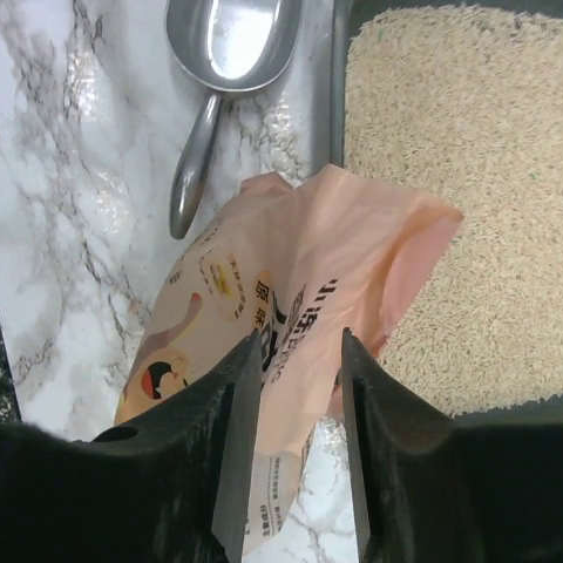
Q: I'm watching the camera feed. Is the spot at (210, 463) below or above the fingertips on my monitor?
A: The spot at (210, 463) appears below the fingertips in the image.
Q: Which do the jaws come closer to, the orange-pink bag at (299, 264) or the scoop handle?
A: That would be the orange-pink bag.
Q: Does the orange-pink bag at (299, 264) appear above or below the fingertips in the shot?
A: In the shot, the orange-pink bag at (299, 264) is above the fingertips.
